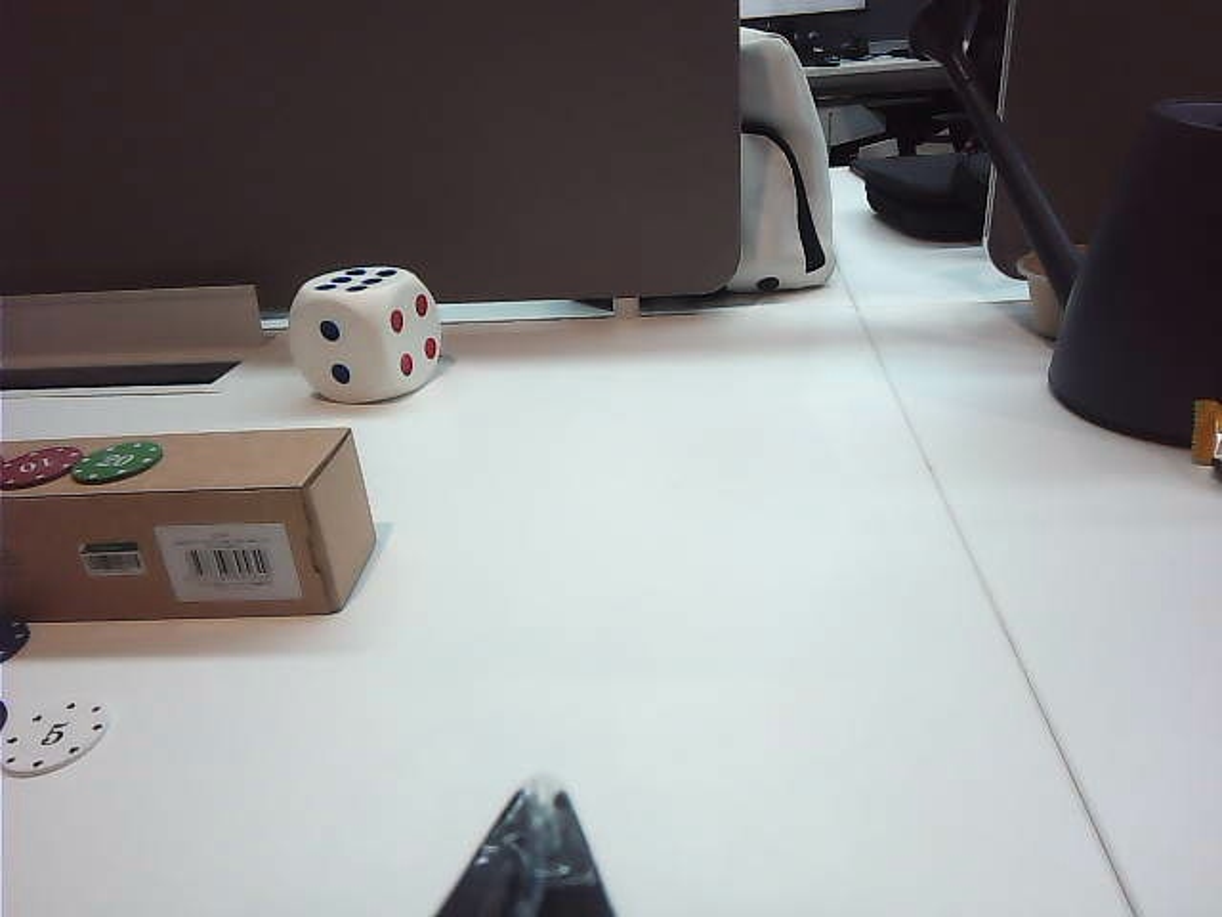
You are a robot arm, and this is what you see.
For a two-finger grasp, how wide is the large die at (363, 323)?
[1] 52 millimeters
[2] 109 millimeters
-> 2
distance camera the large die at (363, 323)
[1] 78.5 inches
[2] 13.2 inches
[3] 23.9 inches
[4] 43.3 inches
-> 3
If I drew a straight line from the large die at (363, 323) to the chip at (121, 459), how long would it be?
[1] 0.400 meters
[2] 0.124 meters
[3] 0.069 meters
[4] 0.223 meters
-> 4
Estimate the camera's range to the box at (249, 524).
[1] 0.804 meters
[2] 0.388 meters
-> 2
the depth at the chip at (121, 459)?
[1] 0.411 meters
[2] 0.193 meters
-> 1
